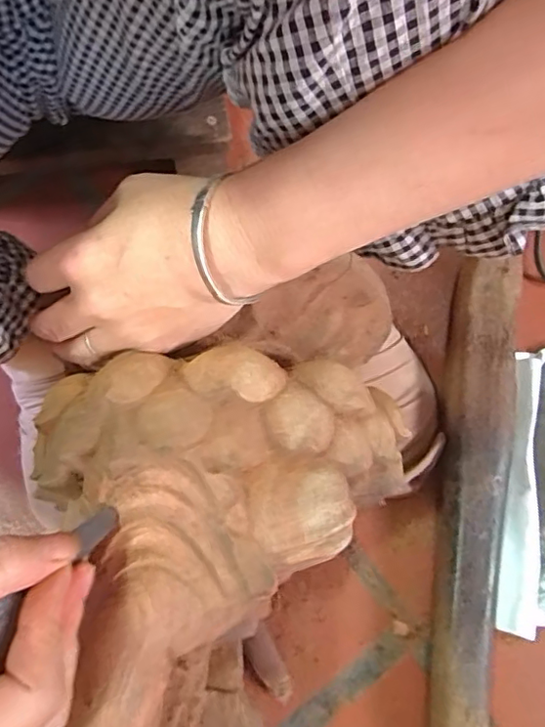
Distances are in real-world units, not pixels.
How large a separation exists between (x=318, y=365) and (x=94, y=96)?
24.4 cm

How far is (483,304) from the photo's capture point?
1.544 ft

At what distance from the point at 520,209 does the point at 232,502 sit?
0.656 feet

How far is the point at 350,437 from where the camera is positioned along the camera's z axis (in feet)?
0.880

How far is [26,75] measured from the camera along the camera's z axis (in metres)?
0.355

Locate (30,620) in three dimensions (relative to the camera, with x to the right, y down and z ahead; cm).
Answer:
(-8.5, 8.9, 19.8)

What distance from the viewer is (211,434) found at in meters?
0.247

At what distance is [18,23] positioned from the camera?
12.51 inches

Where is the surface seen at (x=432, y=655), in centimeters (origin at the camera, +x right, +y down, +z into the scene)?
(11.1, 20.4, 42.7)

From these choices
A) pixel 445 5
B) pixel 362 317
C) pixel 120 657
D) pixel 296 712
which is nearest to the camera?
pixel 445 5

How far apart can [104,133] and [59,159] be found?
4.5cm

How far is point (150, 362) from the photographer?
0.258m

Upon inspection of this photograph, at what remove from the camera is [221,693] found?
326 mm

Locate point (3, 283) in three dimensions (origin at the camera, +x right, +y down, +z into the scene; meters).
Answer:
(-0.157, -0.047, 0.313)

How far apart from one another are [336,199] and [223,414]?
104 millimetres

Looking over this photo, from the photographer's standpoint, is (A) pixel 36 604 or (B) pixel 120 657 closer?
(A) pixel 36 604

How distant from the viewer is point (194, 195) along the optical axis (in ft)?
0.762

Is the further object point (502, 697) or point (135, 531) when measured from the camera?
point (502, 697)

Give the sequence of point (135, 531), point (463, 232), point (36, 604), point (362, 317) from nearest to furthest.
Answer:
point (36, 604), point (135, 531), point (463, 232), point (362, 317)

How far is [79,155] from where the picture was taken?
1.493 ft

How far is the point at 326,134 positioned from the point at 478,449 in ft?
0.982

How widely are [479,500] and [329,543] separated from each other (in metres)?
0.226

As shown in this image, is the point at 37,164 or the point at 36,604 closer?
the point at 36,604
